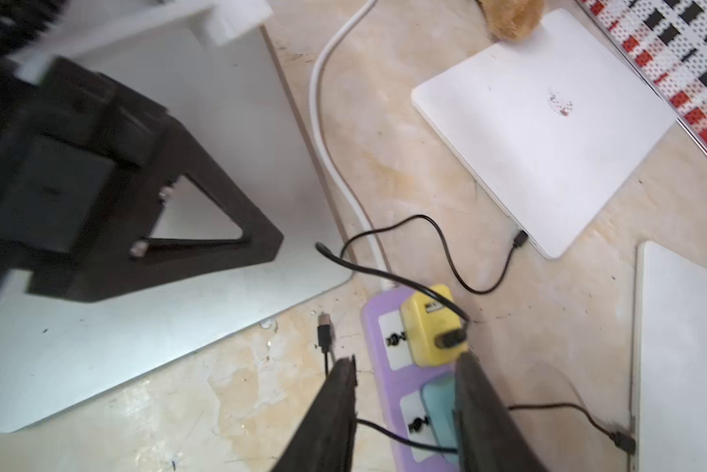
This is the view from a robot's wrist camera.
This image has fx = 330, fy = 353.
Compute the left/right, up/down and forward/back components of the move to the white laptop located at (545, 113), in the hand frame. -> Right 16.4cm, up 0.2cm, forward 31.6cm.
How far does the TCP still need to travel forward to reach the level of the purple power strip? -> Roughly 8.1cm.
